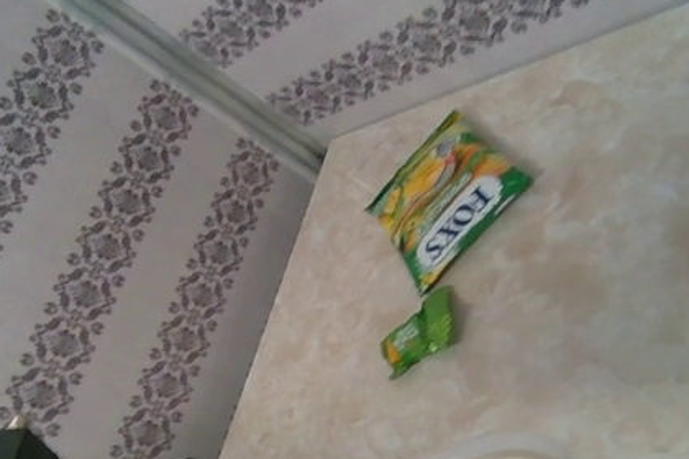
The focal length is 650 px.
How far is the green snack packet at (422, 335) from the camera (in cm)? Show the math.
Actual size ≈ 3.9 cm
Edge pixels: (411, 316), (433, 353)
Apparent size = sqrt((433 - 411)^2 + (353 - 316)^2) = 43 px
Depth = focal length * actual size / apparent size = 650 * 3.9 / 43 = 59.0 cm
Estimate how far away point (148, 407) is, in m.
0.763
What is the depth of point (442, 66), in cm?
66.9
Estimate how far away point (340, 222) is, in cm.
76.4
